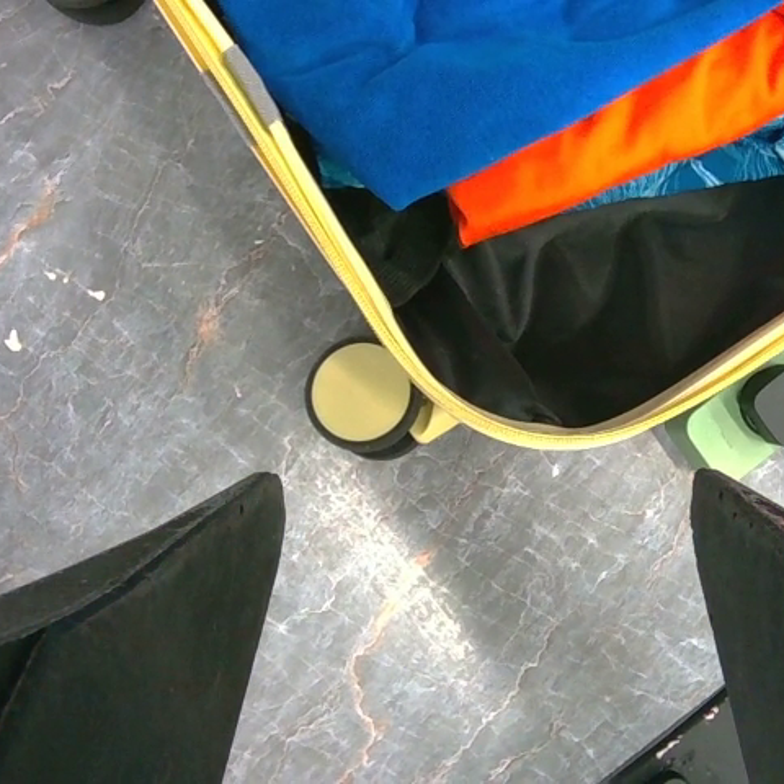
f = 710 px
> The green power strip at 714,440 would end up on which side, right or left, if the picture were turned through 360°?
Right.
> Suppose a bug flipped the camera feed horizontally. Would the green power strip at 714,440 then show up to the right or left of the caster wheel at 363,400?
Left.
